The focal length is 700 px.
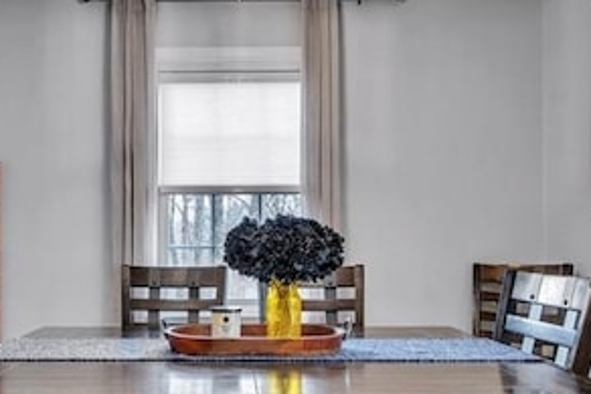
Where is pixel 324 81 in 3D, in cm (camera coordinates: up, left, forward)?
(62, -15, 396)

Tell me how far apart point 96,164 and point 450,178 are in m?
1.99

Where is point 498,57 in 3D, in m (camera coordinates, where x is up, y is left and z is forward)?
(0.76, -1.12, 4.14)

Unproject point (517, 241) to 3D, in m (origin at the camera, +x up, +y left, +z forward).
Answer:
(-0.26, -1.23, 4.06)

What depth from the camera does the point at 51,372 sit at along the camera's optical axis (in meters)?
1.50

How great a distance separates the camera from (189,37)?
400 centimetres

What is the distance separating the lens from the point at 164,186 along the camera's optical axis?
3.97 m

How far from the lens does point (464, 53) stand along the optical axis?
4128 millimetres

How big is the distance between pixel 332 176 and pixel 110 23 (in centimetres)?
150

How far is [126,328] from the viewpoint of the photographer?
2.46m

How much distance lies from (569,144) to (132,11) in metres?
2.42

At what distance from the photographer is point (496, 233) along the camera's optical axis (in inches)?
160

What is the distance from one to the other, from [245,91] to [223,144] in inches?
12.6

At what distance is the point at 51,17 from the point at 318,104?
1.57m

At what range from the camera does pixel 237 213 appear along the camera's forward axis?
13.2 feet

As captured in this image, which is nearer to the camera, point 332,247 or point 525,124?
point 332,247

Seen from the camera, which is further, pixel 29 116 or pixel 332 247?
pixel 29 116

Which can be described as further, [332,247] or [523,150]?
[523,150]

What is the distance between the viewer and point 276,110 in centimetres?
404

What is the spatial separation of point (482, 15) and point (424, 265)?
1434mm

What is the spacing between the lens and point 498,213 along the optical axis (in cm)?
407
